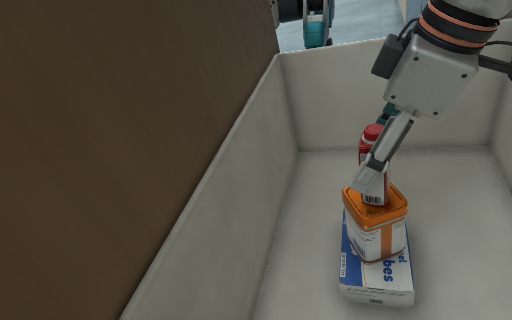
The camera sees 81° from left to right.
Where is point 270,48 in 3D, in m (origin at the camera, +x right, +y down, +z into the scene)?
(0.033, -0.256, 0.694)

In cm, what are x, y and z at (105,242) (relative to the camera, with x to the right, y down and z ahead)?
(-13.0, 7.1, 26.0)

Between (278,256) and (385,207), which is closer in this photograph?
(385,207)

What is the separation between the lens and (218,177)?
42.6cm

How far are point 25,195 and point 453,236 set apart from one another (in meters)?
0.640

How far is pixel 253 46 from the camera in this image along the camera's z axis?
595mm

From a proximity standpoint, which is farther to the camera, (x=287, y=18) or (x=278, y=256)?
(x=287, y=18)

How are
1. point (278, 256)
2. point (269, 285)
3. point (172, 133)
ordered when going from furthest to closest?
1. point (278, 256)
2. point (269, 285)
3. point (172, 133)

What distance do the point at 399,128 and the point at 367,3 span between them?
98.19 inches

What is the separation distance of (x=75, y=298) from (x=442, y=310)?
0.504 meters

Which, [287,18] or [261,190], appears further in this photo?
[287,18]

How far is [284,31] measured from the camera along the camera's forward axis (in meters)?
2.343

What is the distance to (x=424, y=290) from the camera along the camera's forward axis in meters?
0.497

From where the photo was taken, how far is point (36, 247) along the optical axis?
0.207m

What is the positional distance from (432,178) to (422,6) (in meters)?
0.820

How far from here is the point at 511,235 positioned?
0.533m

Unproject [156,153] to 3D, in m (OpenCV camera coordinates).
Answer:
(-0.106, -0.007, 0.323)

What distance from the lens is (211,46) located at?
43.9cm

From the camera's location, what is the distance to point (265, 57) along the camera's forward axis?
2.166ft

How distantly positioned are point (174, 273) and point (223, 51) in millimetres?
330

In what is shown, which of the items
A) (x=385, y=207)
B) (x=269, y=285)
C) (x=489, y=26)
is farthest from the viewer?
(x=269, y=285)

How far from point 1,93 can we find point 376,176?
36.1 cm

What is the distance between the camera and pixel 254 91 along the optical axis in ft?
1.898
